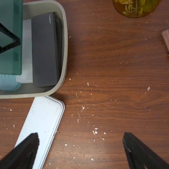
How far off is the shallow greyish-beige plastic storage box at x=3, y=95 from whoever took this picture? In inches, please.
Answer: 8.9
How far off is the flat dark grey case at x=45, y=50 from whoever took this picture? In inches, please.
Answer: 10.1
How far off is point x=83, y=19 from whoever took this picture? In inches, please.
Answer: 12.9
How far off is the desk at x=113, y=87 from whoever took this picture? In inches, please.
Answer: 11.2
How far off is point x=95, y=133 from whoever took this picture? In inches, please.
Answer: 10.5
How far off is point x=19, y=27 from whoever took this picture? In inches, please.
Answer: 9.6
